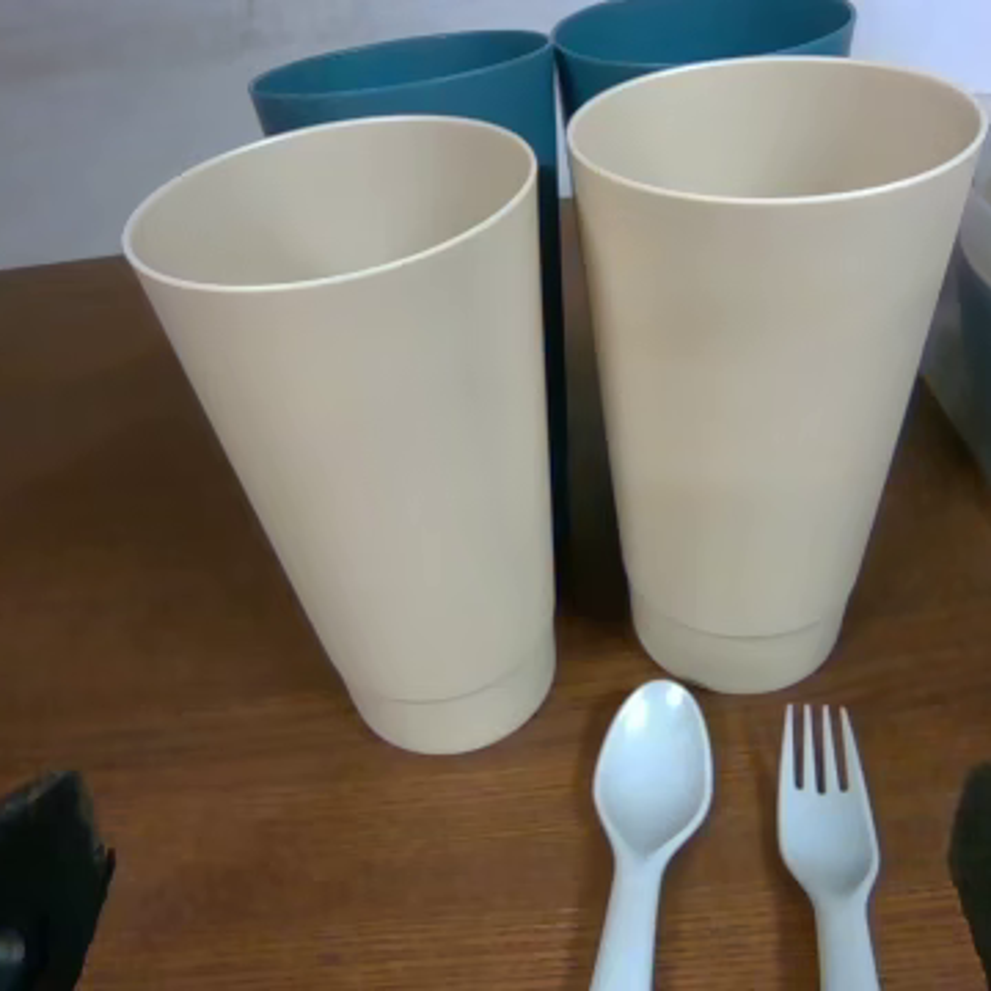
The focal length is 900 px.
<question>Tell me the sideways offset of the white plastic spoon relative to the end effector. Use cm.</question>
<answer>right by 3.4 centimeters</answer>
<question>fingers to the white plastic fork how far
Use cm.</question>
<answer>17.9 centimeters</answer>
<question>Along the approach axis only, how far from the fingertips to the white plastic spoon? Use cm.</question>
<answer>12.6 centimeters</answer>
